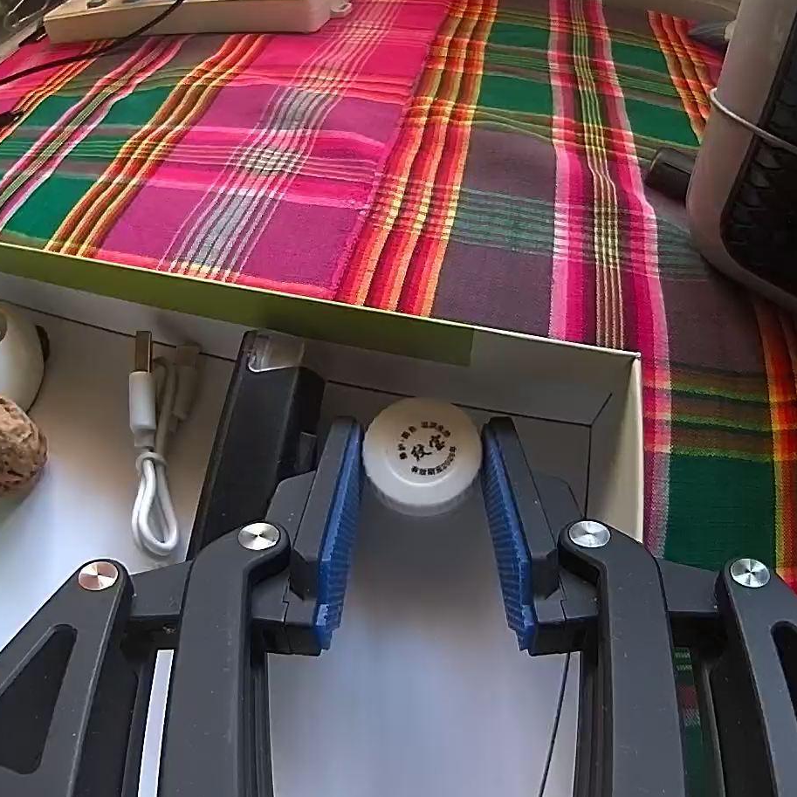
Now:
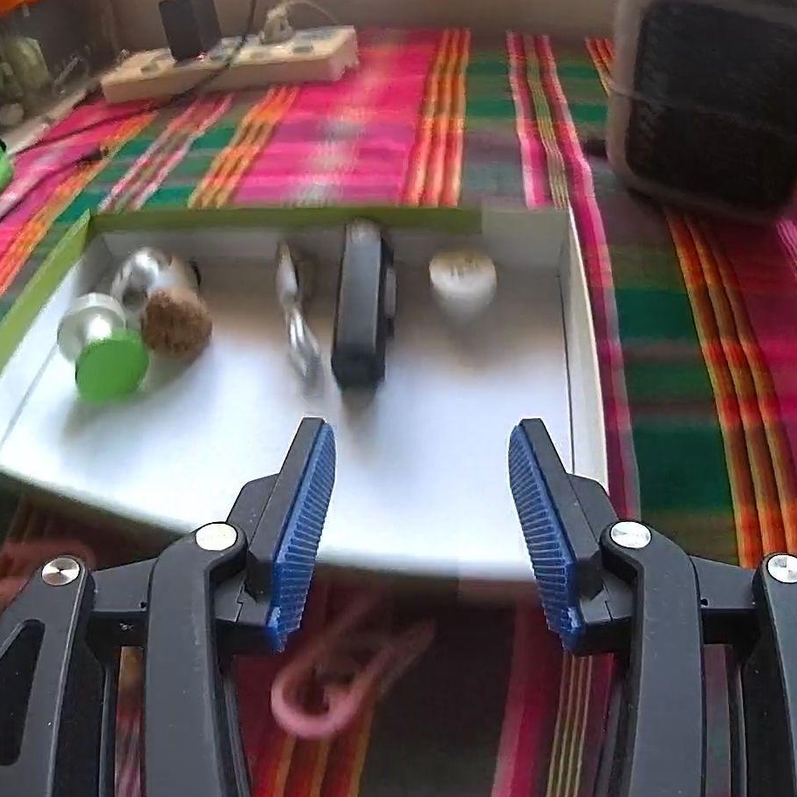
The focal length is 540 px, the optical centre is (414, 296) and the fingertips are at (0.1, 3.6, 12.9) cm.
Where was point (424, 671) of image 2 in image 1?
out of view
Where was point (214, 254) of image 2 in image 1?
[70, 316]
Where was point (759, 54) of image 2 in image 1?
out of view
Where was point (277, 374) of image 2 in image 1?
[122, 546]
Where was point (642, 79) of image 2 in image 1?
[776, 109]
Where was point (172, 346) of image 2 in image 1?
out of view
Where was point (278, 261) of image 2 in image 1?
[134, 371]
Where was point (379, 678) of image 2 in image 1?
out of view
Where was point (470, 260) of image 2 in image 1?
[441, 440]
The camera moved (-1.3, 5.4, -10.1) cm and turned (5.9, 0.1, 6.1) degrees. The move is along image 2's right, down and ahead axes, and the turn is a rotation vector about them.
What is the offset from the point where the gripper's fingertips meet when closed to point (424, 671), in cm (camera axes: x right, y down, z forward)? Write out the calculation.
Match in image 1: out of view, so can't triangulate
Estimated depth ≈ 12.7 cm
Right of the camera ≈ 0.3 cm
Down from the camera ≈ 10.7 cm
From the fingertips = (right, down, depth) - fingertips = (0.3, 10.7, 12.7) - (0.1, 3.6, 12.9) = (0.2, 7.1, -0.2) cm
If I closed now, would that point be between the fingertips? no
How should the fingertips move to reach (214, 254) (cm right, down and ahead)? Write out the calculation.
Match in image 1: (70, 316)
Lens distortion: large, but it has little effect on this depth
Corrected for the turn = (70, 316) rotated by (-5.9, -0.1, -6.1) degrees = (71, 409)
Disparity in y = 409 - 254 = 155 px
Pixels from centre = 409 - 296 = 113 px
Depth = (focal length * move down - pixels from centre * move ahead) / disparity = (540 * 5.4 - 113 * (-10.1)) / 155 = (2916 - (-1141.3)) / 155 = 4057.3 / 155 = 26.2 cm
Right of the camera ≈ -10.3 cm
Down from the camera ≈ -2.2 cm
From the fingertips = (right, down, depth) - fingertips = (-10.3, -2.2, 26.2) - (0.1, 3.6, 12.9) = (-10.4, -5.8, 13.3) cm
If I closed now, would that point be between the fingertips? no
